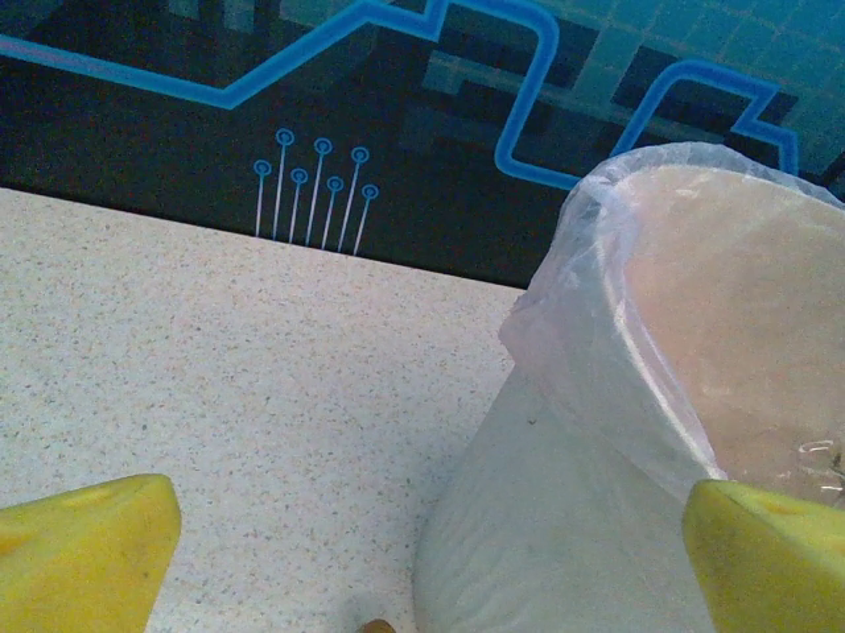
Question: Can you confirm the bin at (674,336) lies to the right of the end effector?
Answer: yes

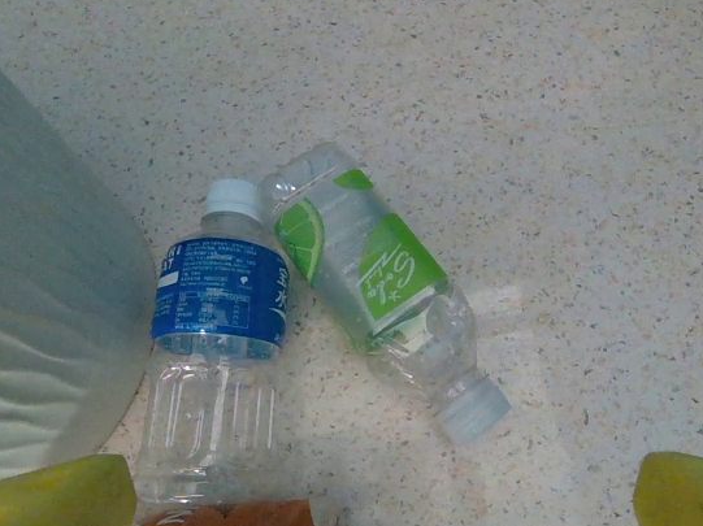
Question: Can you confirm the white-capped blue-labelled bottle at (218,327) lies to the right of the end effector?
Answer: no

